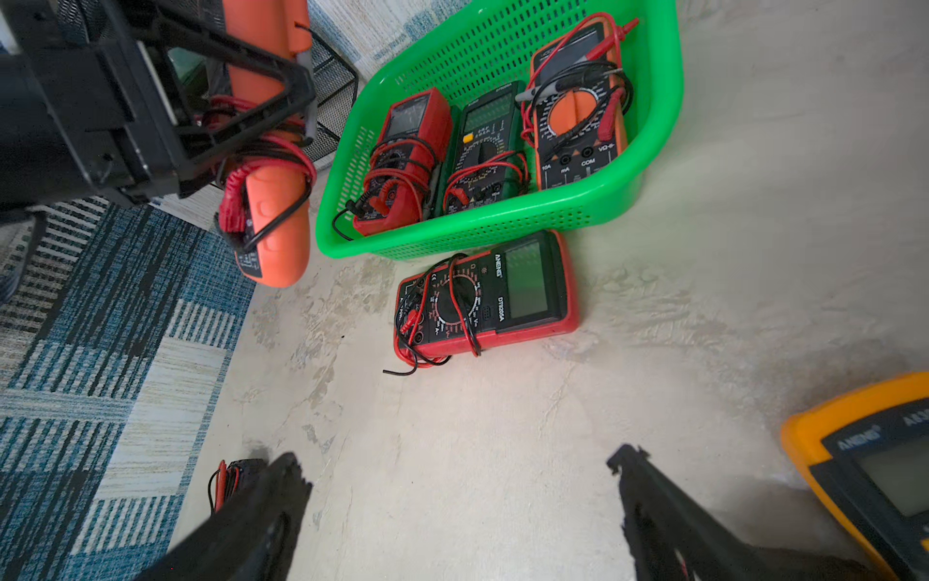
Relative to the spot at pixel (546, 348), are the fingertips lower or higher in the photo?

lower

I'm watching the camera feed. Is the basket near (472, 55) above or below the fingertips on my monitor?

above

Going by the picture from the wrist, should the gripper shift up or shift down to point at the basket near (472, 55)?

up

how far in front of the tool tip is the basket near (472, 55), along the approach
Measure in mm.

409 mm

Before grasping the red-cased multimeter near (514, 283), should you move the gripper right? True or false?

true

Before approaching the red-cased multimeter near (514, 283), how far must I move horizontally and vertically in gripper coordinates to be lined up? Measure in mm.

47 mm right, 38 mm down

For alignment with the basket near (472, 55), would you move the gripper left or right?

right

